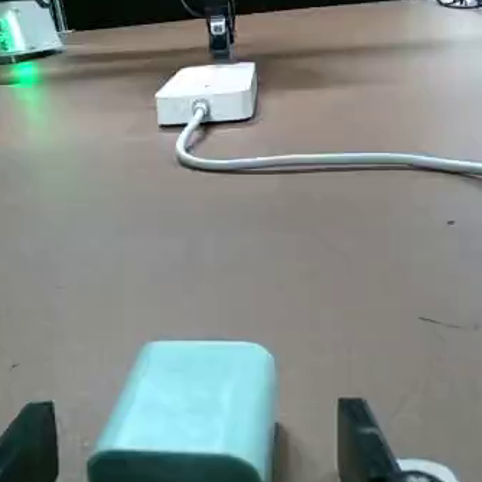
### How far are you from the light-blue phone charger? Measure from the fingertips. Report lengths in meters. Roughly is fine.
0.03 metres

